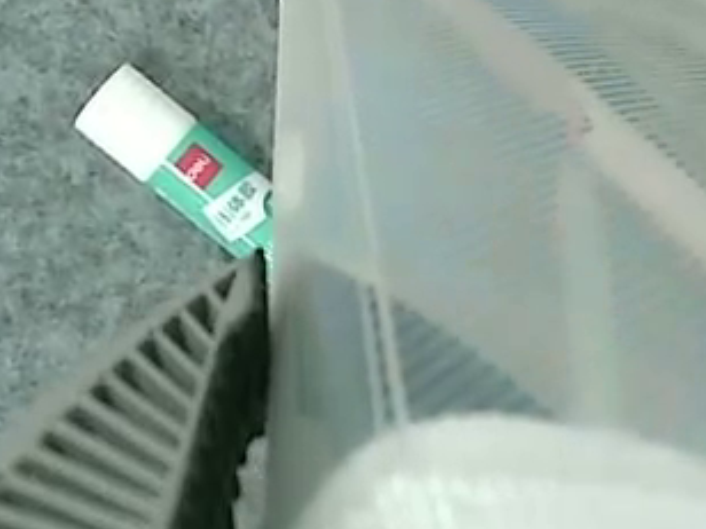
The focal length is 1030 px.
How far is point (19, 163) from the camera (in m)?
0.250
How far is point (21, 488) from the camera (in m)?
0.090
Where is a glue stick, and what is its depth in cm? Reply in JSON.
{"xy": [131, 120], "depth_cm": 23.7}
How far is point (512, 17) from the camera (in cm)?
23.4
